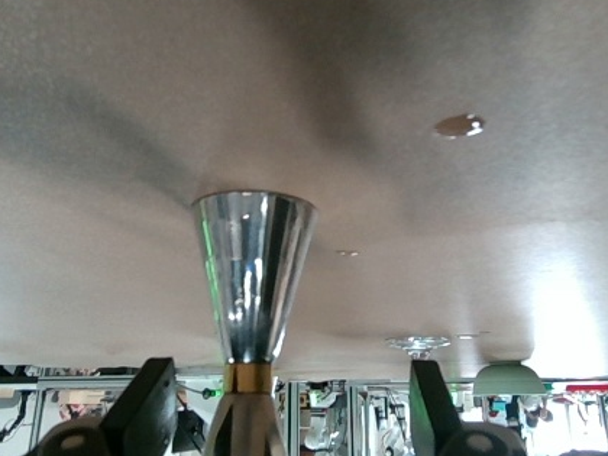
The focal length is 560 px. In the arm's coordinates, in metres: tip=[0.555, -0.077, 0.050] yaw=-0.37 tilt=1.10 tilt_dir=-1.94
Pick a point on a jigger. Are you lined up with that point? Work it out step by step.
Jigger: at (252, 274)
Going straight down, the gripper lands at: (290, 405)
Gap right in the picture ≈ -0.011 m
Gap up in the picture ≈ 0.008 m
Picture right, in the arm's axes = (cos(yaw), sin(yaw)) = (cos(-0.37), sin(-0.37)) = (0.932, -0.362)
Picture up, in the arm's axes = (-sin(yaw), cos(yaw)) = (0.362, 0.932)
Move = gap right · picture right + gap up · picture up = -0.011 · (0.932, -0.362) + 0.008 · (0.362, 0.932) = (-0.007, 0.011) m
Goal = tip + move = (0.555, -0.077) + (-0.007, 0.011) = (0.548, -0.066) m
Distance to move = √((-0.007)² + 0.011²) = 0.013 m
Lined up (within 0.02 m)? 0.013 < 0.02, so yes
